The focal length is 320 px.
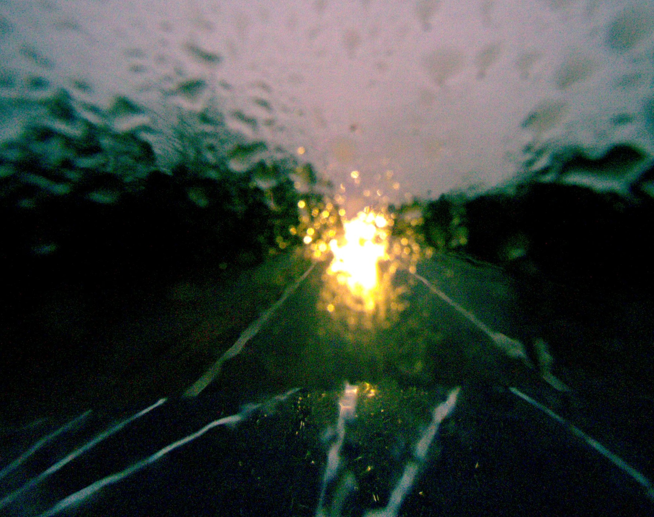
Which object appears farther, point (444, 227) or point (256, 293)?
point (444, 227)

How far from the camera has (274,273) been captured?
1320cm

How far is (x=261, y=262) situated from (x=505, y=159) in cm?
1385

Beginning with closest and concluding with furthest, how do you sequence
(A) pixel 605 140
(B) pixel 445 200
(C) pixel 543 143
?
(A) pixel 605 140
(C) pixel 543 143
(B) pixel 445 200

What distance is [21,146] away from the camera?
99.4ft

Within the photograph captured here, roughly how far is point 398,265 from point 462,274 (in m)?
2.69

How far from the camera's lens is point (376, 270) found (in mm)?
11211

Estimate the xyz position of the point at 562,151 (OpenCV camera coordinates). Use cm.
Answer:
(999, -450, 1223)

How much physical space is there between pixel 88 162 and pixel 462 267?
43295mm

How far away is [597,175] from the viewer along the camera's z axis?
41.1ft

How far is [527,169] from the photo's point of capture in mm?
15640

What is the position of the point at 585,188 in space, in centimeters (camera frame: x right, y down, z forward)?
(1144, -304, 1282)

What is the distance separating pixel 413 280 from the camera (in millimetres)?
9109

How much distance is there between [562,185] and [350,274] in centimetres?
1038

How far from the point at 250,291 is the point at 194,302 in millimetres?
1580

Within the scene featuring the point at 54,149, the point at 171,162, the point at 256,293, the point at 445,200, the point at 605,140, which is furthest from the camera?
the point at 445,200

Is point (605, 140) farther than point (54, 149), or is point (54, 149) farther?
point (54, 149)

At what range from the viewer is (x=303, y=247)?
1080 inches

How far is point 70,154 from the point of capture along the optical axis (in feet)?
103

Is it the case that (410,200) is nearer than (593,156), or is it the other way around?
(410,200)

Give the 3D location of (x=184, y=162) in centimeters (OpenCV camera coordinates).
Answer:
(-991, -673, 2250)

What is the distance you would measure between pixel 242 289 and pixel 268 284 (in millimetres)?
902

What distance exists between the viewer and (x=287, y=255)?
68.3 feet
